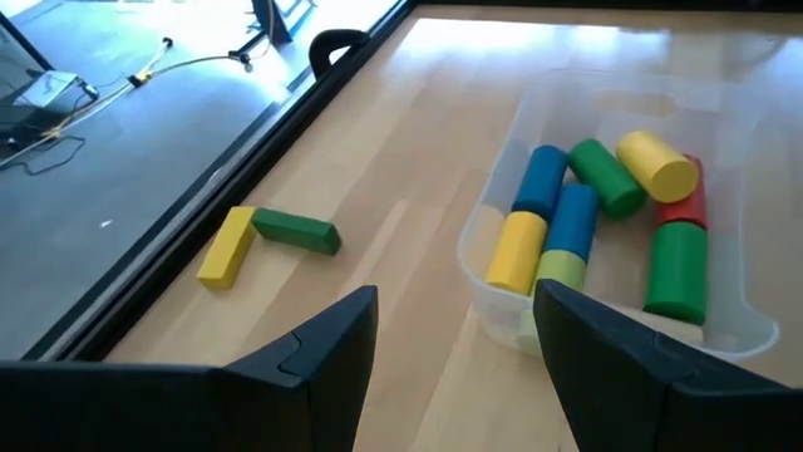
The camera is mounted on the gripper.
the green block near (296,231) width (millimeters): 26
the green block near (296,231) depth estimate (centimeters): 32.7
